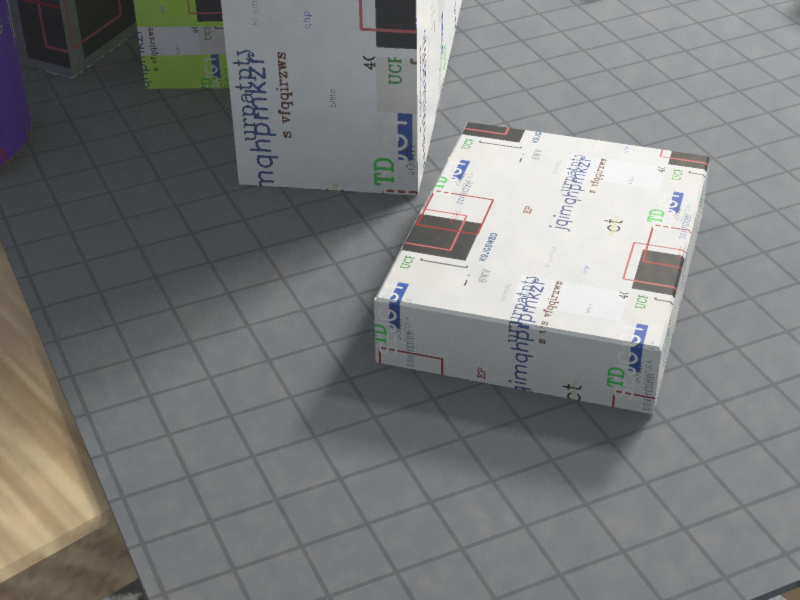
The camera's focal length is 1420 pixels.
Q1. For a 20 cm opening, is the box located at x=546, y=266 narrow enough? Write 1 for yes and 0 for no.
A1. 1

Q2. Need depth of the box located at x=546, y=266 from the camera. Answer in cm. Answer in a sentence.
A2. The box located at x=546, y=266 sits 37.6 cm from the camera.

